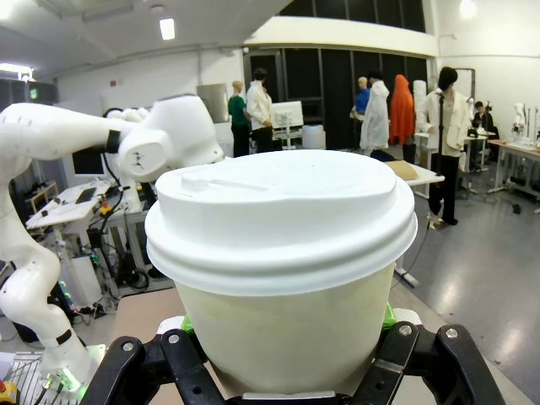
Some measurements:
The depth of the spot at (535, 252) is 230.6 centimeters.
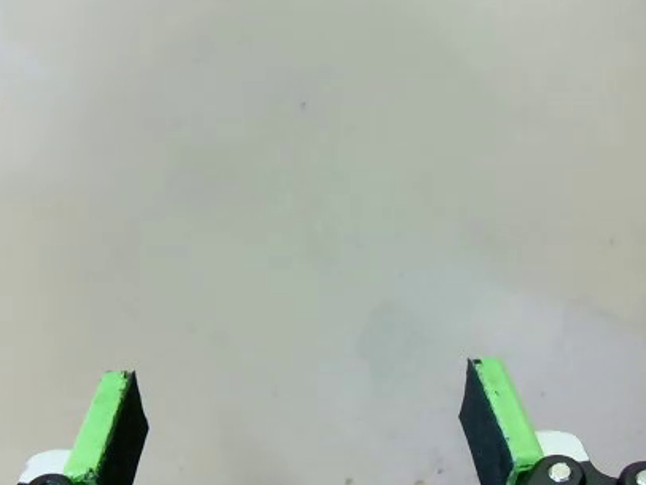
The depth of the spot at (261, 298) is 25.6 centimeters.
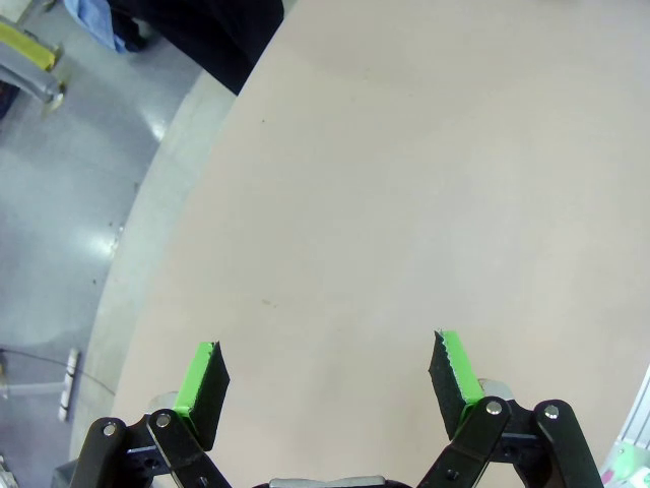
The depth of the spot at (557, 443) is 7.3 centimeters.
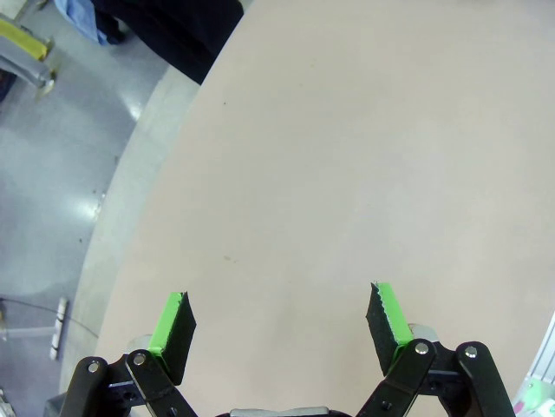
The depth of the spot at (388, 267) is 35.4 centimeters.
